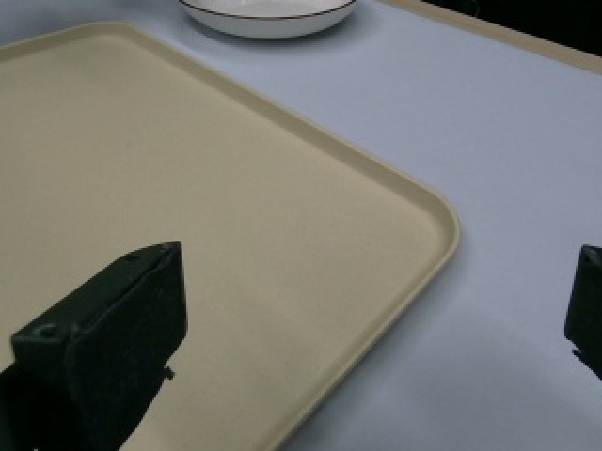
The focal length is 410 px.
Is the point at (518,149) in excess of 12 centimetres from the lens?
yes

how far past the point at (390,237) is the point at (416,171), depth-wise
(Unit: cm) Roughly is fine. Write numbers in words.
four centimetres

What's the camera depth reading for the point at (307,262)? (Unit: cm) Roughly is fine. Write numbers in words.
twenty centimetres

I need to know if the point at (226,185) is closer than 50 centimetres to the camera.
yes

Give me the direct distance from the point at (416,171) to the point at (518,149). (Unit: cm) Roughly is fine. Write numbers in words.
seven centimetres

